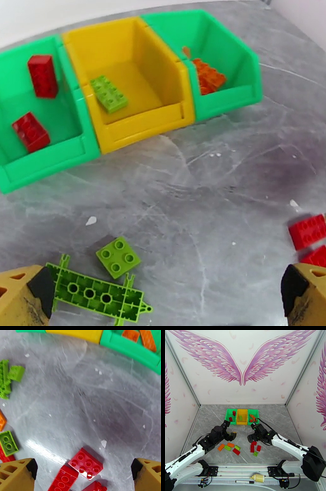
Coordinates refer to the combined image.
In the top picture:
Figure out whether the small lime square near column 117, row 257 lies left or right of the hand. left
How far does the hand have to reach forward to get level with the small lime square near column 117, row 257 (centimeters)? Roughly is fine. approx. 11 cm
